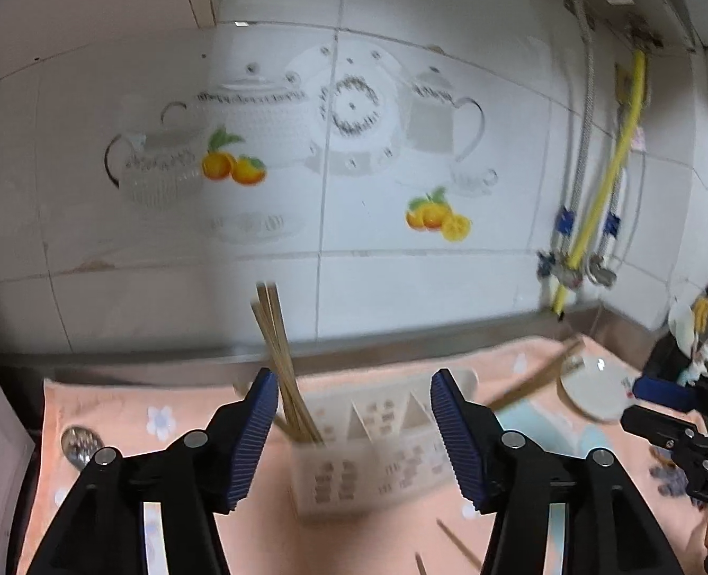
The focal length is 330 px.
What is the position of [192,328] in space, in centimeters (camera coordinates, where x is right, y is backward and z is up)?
(-18.6, -34.2, -4.7)

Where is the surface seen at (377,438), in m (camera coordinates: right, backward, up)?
(0.018, -0.229, -0.114)

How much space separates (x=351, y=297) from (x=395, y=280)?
0.060 metres

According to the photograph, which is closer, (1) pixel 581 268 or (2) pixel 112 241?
(2) pixel 112 241

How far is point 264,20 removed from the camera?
23.1 cm

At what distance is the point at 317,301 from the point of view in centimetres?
38.1

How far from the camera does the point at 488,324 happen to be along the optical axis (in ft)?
1.546

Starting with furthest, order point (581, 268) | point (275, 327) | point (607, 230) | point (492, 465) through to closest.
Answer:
point (581, 268) → point (607, 230) → point (275, 327) → point (492, 465)

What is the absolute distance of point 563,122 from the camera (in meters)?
0.387

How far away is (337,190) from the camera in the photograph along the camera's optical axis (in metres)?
0.334

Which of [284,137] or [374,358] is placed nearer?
[284,137]

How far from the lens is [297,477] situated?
23.6 centimetres

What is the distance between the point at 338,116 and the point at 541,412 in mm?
517

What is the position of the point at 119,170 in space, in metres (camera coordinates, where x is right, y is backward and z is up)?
(-0.231, -0.247, 0.117)

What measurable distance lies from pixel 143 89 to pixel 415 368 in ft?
1.524

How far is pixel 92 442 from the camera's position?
0.874 ft

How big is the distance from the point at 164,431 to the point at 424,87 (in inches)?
19.93

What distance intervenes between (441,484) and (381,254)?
0.929 feet

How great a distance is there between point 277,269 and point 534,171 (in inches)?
15.15

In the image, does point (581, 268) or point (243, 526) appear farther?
point (581, 268)

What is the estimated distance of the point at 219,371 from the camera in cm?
34.2

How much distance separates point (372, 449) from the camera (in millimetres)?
232

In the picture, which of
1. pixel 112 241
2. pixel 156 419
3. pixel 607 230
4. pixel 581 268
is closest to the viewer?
pixel 112 241
